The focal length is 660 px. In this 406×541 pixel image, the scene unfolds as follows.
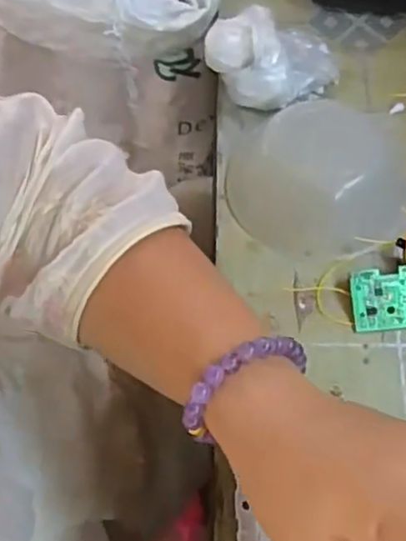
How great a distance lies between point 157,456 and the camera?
470 millimetres

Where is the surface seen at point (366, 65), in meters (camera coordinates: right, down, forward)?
(0.113, -0.142, 0.464)

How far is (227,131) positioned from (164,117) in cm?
13.9

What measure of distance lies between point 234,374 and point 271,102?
0.729ft

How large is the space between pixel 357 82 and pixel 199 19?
11.4 cm

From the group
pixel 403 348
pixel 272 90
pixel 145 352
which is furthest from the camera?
pixel 272 90

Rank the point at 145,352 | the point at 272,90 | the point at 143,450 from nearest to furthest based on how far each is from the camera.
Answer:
the point at 145,352, the point at 272,90, the point at 143,450

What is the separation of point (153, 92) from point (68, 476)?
30.8 centimetres

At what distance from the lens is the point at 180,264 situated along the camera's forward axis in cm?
31.7

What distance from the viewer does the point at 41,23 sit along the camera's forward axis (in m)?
0.46

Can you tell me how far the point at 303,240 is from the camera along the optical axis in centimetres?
38.5

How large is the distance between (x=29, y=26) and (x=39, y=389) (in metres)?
0.25

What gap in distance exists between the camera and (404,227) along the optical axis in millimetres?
371

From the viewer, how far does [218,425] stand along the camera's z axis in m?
0.26

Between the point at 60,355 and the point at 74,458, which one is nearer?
the point at 74,458

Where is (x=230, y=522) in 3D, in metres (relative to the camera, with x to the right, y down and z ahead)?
(0.013, 0.122, 0.315)

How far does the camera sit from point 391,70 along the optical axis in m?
0.46

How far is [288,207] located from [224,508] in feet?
0.57

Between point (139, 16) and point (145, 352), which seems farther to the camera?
point (139, 16)

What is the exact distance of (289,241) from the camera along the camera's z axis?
387mm

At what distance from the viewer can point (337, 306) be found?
1.216 feet

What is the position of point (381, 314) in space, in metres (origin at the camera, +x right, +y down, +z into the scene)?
(0.099, 0.024, 0.364)
